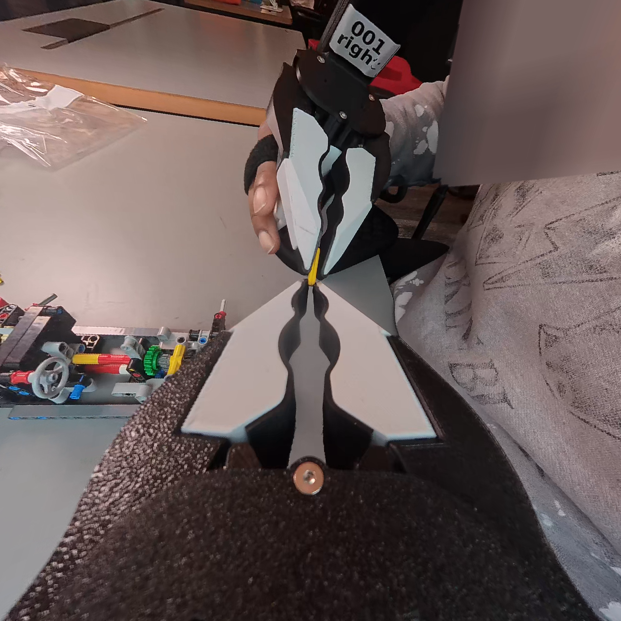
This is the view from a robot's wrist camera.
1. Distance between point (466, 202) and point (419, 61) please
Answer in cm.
140.5 cm
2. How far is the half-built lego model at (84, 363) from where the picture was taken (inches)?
7.3 in
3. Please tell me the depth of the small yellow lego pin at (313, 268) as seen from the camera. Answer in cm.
14.8 cm
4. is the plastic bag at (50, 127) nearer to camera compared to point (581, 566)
no
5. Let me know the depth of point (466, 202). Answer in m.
1.993 m
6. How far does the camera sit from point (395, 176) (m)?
0.337 m
